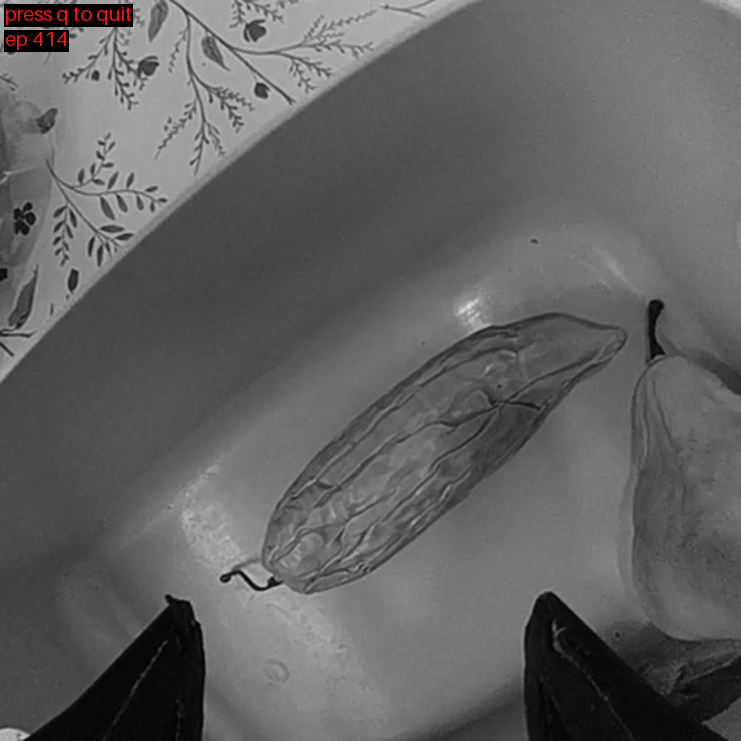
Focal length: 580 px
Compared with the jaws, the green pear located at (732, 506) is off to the right.
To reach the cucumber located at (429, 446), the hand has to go right.
